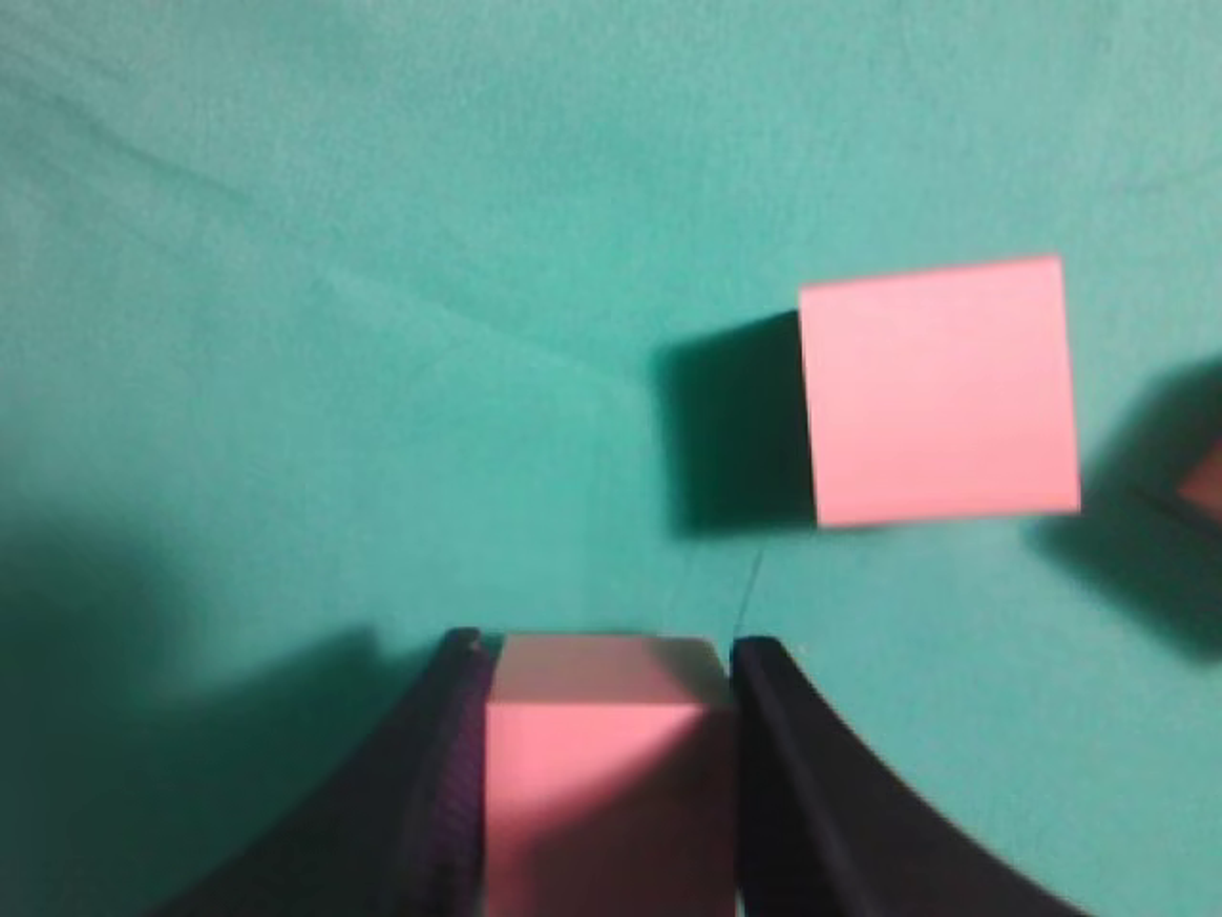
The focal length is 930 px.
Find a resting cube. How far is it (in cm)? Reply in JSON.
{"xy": [936, 394], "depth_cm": 11.3}
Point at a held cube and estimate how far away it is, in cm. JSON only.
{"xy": [610, 765], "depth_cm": 10.8}
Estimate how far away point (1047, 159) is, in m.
0.137
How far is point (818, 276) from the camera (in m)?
0.144
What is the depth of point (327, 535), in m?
0.163
